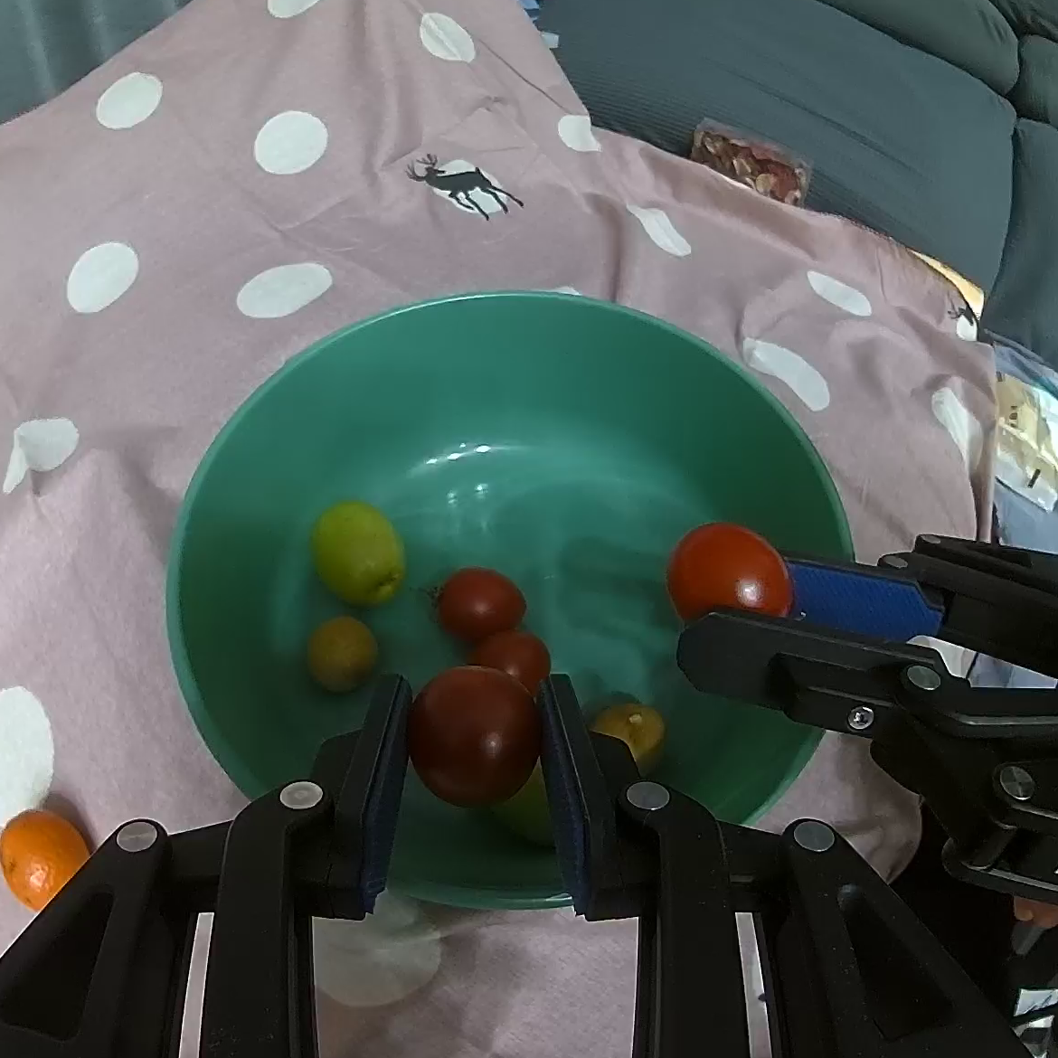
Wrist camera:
> Give your best guess for how wide the green fruit @ (x=357, y=551) is. Tell me briefly.
That'd be about 3.3 cm.
> Report the point-to-point distance between the green fruit @ (x=357, y=551) and the dark red tomato @ (x=473, y=730). Tell me briefly.
11.1 cm
